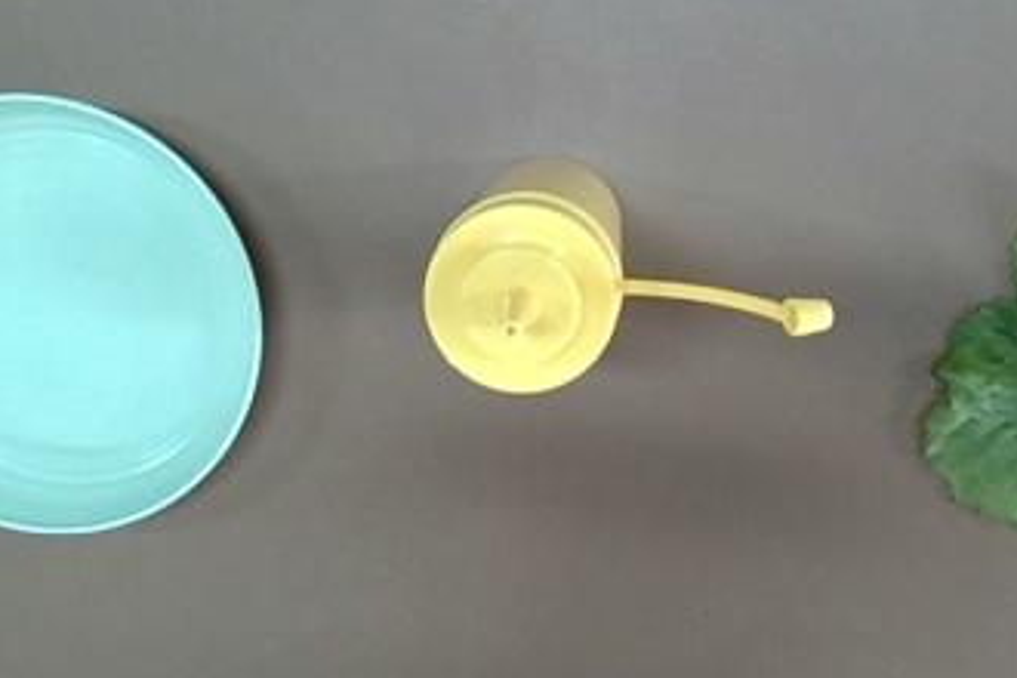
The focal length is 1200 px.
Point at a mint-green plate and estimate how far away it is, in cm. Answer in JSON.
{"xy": [35, 288], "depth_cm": 53.9}
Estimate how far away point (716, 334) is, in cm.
54.5
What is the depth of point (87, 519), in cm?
54.1
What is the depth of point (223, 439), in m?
0.53
